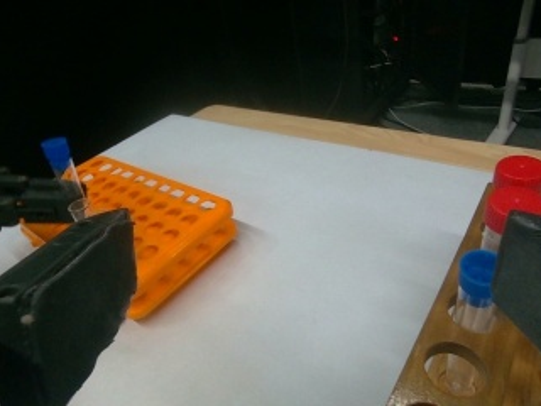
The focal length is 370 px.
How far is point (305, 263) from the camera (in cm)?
32.1
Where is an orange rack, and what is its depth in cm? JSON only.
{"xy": [185, 224], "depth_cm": 32.8}
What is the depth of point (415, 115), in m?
1.848
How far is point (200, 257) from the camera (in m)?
0.322
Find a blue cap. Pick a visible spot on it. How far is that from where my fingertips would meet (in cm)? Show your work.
Where the fingertips would meet: at (304, 224), depth ≈ 11.2 cm
Blue cap: at (477, 261), depth ≈ 13.9 cm
Ahead = object depth − fingertip depth = 13.9 − 11.2 = 2.7 cm
Right of the fingertips ≈ 6.8 cm
Down from the fingertips ≈ 1.6 cm
Total distance = √(ahead² + right² + down²) = √(2.7² + 6.8² + 1.6²) = 7.5 cm
